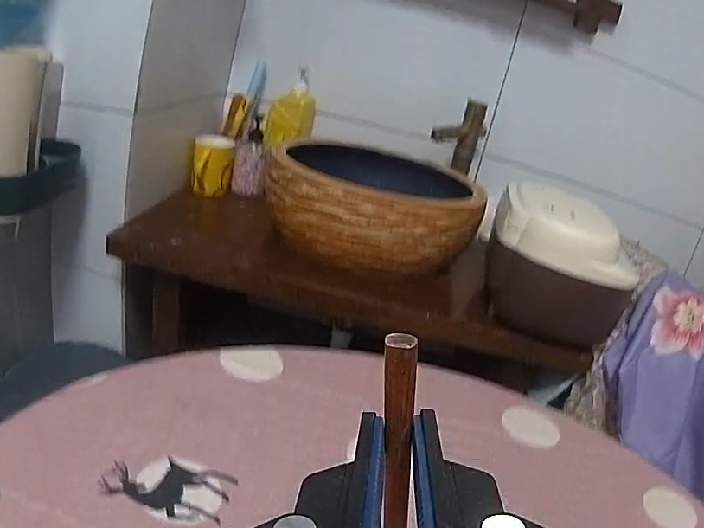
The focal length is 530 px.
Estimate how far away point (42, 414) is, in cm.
39.0
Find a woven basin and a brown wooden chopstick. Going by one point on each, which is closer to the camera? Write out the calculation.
Woven basin: pixel (376, 209), depth ≈ 74.7 cm
Brown wooden chopstick: pixel (398, 491), depth ≈ 12.4 cm
Comparison: 12.4 < 74.7
Answer: brown wooden chopstick
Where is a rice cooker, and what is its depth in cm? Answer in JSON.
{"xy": [558, 265], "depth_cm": 70.5}
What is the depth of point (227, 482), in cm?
40.0
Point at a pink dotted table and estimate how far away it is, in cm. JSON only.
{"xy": [52, 473], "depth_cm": 34.1}
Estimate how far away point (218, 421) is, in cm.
46.0
